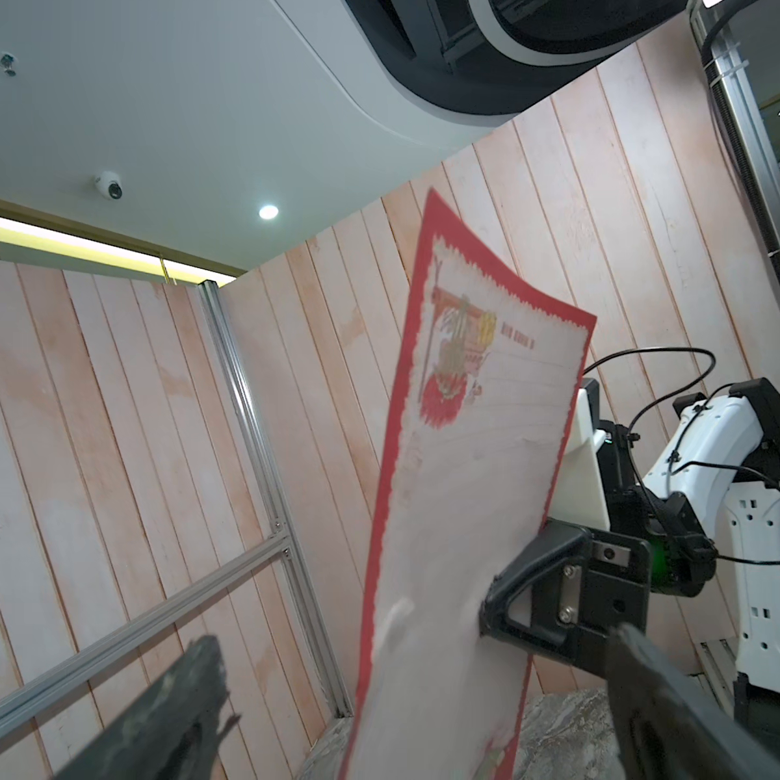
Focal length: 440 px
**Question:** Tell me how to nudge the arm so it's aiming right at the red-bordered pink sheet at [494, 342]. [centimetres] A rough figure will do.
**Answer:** 2 right; 4 up

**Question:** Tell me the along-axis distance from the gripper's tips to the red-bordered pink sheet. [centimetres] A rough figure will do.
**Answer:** 7

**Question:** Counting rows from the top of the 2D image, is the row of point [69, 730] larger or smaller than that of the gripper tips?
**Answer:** larger

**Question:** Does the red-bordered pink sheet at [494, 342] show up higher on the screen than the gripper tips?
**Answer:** yes

